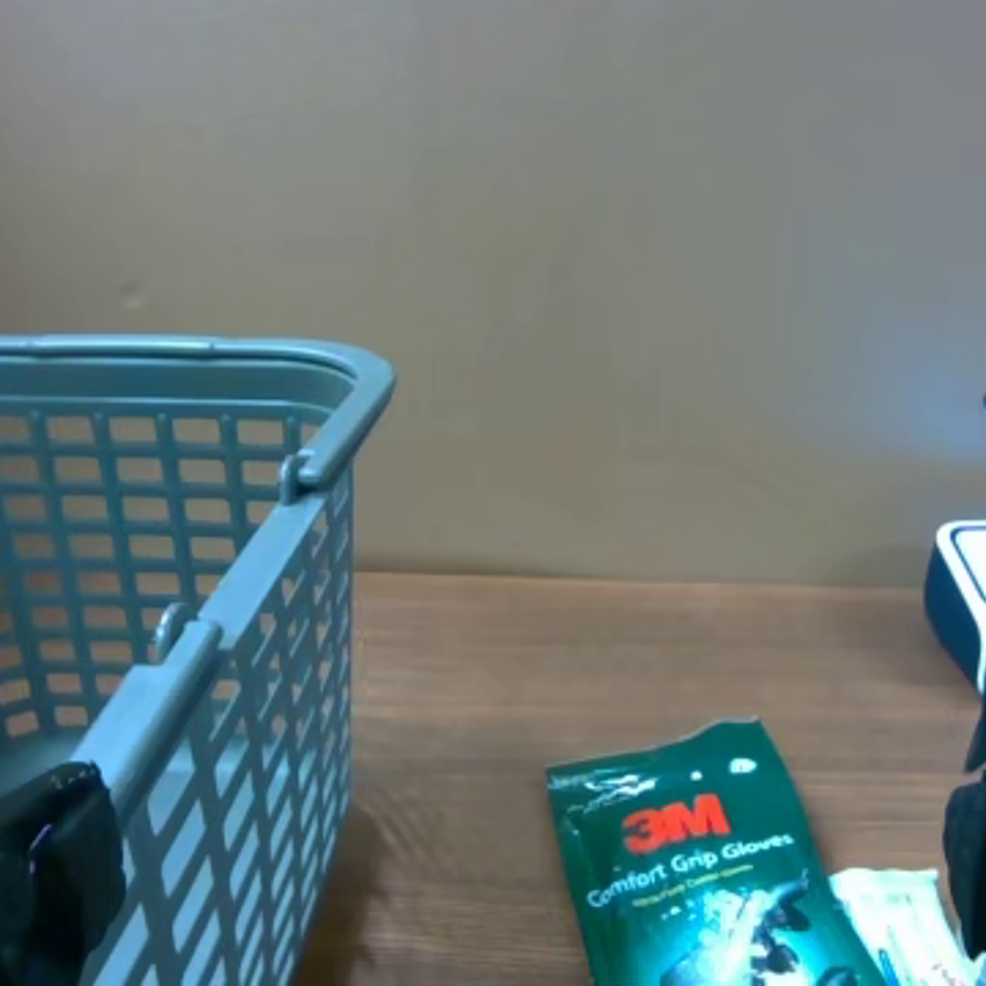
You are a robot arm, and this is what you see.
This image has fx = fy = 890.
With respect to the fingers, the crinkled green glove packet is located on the right.
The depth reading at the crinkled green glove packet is 44.5 cm.
